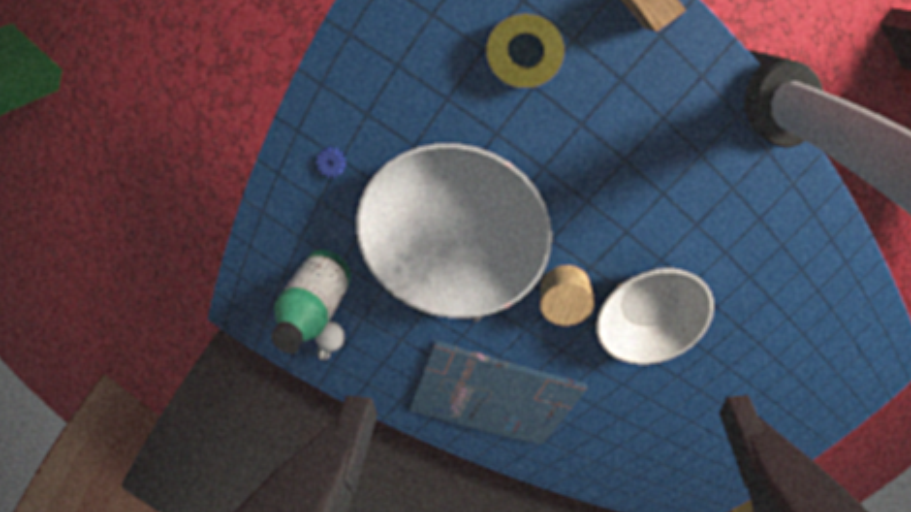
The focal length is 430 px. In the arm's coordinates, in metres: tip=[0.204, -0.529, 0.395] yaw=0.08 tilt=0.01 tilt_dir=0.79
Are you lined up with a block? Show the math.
Block: pixel (654, 4)
Going straight down, the gripper lands at: (531, 129)
Offset right in the picture: about 0.095 m
Offset up in the picture: about 0.121 m
Picture right, in the arm's axes = (cos(yaw), sin(yaw)) = (cos(0.08), sin(0.08)) = (0.997, 0.080)
Picture up, in the arm's axes = (-sin(yaw), cos(yaw)) = (-0.080, 0.997)
Move = offset right * picture right + offset up * picture up = 0.095 * (0.997, 0.080) + 0.121 * (-0.080, 0.997) = (0.085, 0.128) m
Goal = tip + move = (0.204, -0.529) + (0.085, 0.128) = (0.289, -0.401) m
Length of the move = sqrt(0.085^2 + 0.128^2) = 0.154 m
Lined up (within 0.02 m)? 0.154 >= 0.02, so no
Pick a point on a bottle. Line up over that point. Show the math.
Bottle: pixel (309, 299)
Going straight down, the gripper lands at: (531, 129)
Offset right in the picture: about -0.213 m
Offset up in the picture: about -0.135 m
Picture right, in the arm's axes = (cos(yaw), sin(yaw)) = (cos(0.08), sin(0.08)) = (0.997, 0.080)
Picture up, in the arm's axes = (-sin(yaw), cos(yaw)) = (-0.080, 0.997)
Move = offset right * picture right + offset up * picture up = -0.213 * (0.997, 0.080) + (-0.135) * (-0.080, 0.997) = (-0.202, -0.152) m
Goal = tip + move = (0.204, -0.529) + (-0.202, -0.152) = (0.002, -0.681) m
Length of the move = sqrt((-0.202)^2 + (-0.152)^2) = 0.253 m
Lined up before moving (within 0.02 m)? 0.253 >= 0.02, so no
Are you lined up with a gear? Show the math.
Gear: pixel (328, 165)
Going straight down, the gripper lands at: (531, 129)
Offset right in the picture: about -0.200 m
Offset up in the picture: about -0.029 m
Picture right, in the arm's axes = (cos(yaw), sin(yaw)) = (cos(0.08), sin(0.08)) = (0.997, 0.080)
Picture up, in the arm's axes = (-sin(yaw), cos(yaw)) = (-0.080, 0.997)
Move = offset right * picture right + offset up * picture up = -0.200 * (0.997, 0.080) + (-0.029) * (-0.080, 0.997) = (-0.197, -0.045) m
Goal = tip + move = (0.204, -0.529) + (-0.197, -0.045) = (0.007, -0.574) m
Length of the move = sqrt((-0.197)^2 + (-0.045)^2) = 0.202 m
Lined up (within 0.02 m)? 0.202 >= 0.02, so no
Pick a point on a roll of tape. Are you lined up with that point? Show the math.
Roll of tape: pixel (534, 72)
Going straight down, the gripper lands at: (531, 129)
Offset right in the picture: about 0.001 m
Offset up in the picture: about 0.056 m
Picture right, in the arm's axes = (cos(yaw), sin(yaw)) = (cos(0.08), sin(0.08)) = (0.997, 0.080)
Picture up, in the arm's axes = (-sin(yaw), cos(yaw)) = (-0.080, 0.997)
Move = offset right * picture right + offset up * picture up = 0.001 * (0.997, 0.080) + 0.056 * (-0.080, 0.997) = (-0.003, 0.056) m
Goal = tip + move = (0.204, -0.529) + (-0.003, 0.056) = (0.201, -0.473) m
Length of the move = sqrt((-0.003)^2 + 0.056^2) = 0.056 m
Lined up (within 0.02 m)? 0.056 >= 0.02, so no
